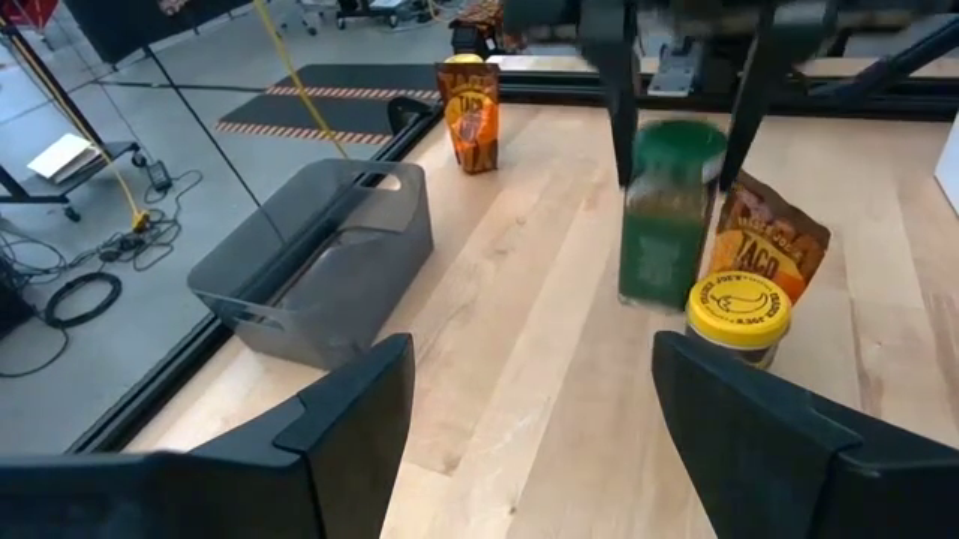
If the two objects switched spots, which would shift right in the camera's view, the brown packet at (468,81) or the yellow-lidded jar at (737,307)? the brown packet
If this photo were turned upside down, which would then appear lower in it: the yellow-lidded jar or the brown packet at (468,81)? the brown packet
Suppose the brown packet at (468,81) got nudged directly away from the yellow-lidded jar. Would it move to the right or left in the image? left
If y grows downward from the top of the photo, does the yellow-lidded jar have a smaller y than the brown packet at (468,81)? no
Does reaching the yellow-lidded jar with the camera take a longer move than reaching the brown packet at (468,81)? no
